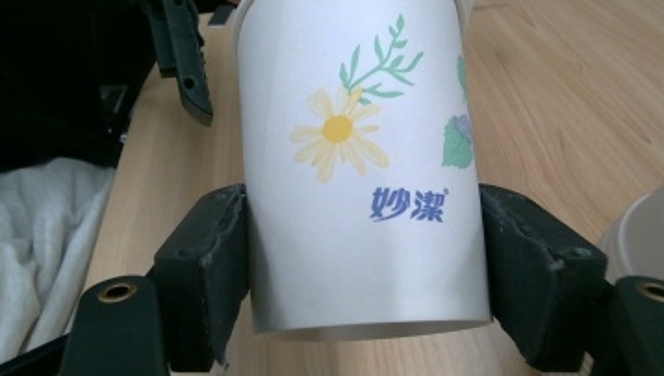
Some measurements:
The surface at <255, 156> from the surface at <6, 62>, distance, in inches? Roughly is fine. I'd say 13 in.
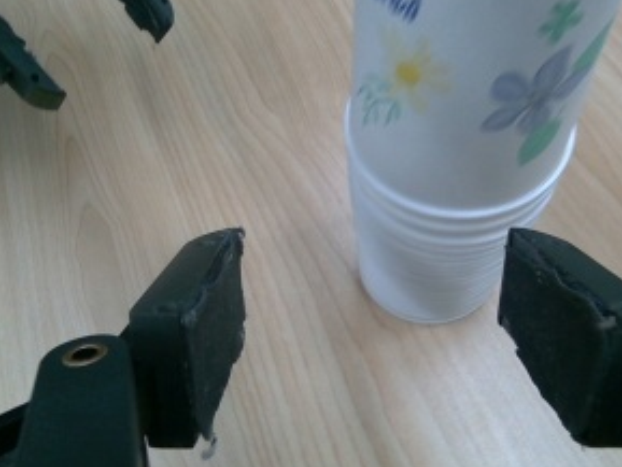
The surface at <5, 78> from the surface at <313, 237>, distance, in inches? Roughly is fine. I'd say 6 in.
